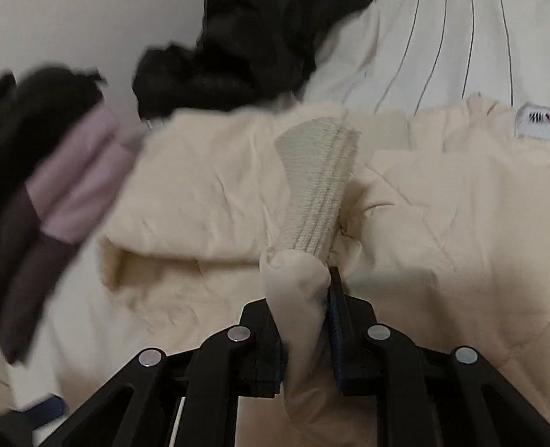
**Check whether the distance from the camera to the surface at [198, 411] is below 0.1 m. Return a boolean.**
true

**Along the viewing direction, how far away is the surface at [544, 229]? Use m. Reply in plain English.**
The distance between the camera and the surface at [544, 229] comes out to 0.107 m.

**what is distance of the surface at [87, 390] to the camera
Use m. Reply in plain English.**
The surface at [87, 390] has a depth from the camera of 0.206 m.

**Which sits closer to the camera, the surface at [540, 286] or the surface at [63, 96], in this frame? Reply in plain English.**
Of the surface at [540, 286] and the surface at [63, 96], the camera is closer to the surface at [540, 286].

**Give me the depth of the surface at [444, 91]. Use m. Reply in plain English.**
The camera is separated from the surface at [444, 91] by 0.254 m.

**Depth reading at the surface at [349, 381]? Use m. Reply in plain English.**
The surface at [349, 381] sits 0.068 m from the camera.

